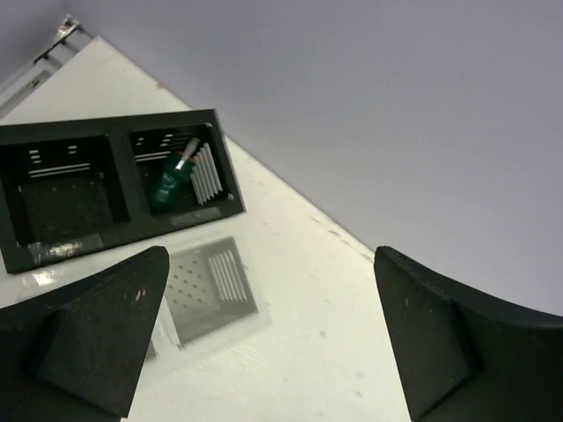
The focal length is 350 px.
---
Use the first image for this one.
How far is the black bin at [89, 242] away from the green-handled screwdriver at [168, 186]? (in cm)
10.1cm
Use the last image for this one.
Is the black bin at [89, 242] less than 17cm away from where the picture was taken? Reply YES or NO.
NO
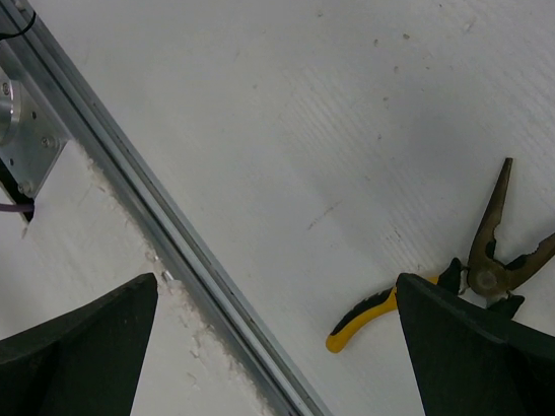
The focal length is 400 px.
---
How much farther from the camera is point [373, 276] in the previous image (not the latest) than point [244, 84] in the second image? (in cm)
31.5cm
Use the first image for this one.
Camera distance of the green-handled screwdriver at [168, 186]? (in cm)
34.2cm
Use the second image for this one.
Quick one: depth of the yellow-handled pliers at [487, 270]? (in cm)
19.3cm
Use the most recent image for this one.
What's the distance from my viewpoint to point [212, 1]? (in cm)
25.3cm
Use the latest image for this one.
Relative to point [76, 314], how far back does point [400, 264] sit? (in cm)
12.2cm
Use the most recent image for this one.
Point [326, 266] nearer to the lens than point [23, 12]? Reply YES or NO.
YES
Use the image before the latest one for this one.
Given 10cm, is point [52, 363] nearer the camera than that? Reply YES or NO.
YES
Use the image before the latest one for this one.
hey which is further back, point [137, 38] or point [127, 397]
point [137, 38]
